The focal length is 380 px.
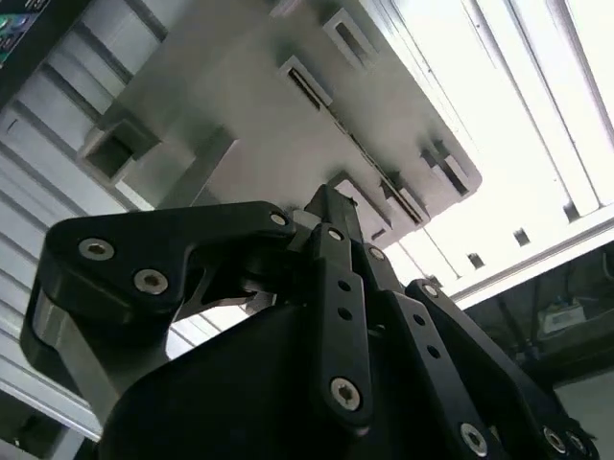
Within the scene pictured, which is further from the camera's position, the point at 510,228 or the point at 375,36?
the point at 510,228

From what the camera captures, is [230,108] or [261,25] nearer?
[261,25]

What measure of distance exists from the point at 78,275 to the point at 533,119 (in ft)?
0.939

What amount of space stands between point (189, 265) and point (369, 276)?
0.175 feet

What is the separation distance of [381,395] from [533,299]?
4.850ft

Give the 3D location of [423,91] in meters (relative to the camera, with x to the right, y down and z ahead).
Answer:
(0.076, -0.088, 0.245)

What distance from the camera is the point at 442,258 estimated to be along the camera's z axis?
32.4 cm

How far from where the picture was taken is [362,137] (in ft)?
0.858

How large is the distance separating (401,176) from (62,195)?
0.267m

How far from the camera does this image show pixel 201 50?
23.7 centimetres

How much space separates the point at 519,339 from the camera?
4.623 ft

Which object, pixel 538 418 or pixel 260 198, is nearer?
pixel 538 418

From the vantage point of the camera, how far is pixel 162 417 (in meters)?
0.055

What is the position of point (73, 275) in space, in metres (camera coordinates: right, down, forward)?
(-0.042, 0.009, 0.068)

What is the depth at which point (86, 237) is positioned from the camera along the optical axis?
0.249 ft

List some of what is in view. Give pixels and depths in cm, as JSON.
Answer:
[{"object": "tray", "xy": [241, 115], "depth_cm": 25.7}]

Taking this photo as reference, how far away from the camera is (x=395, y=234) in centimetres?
30.2

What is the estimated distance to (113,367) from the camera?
0.067 meters
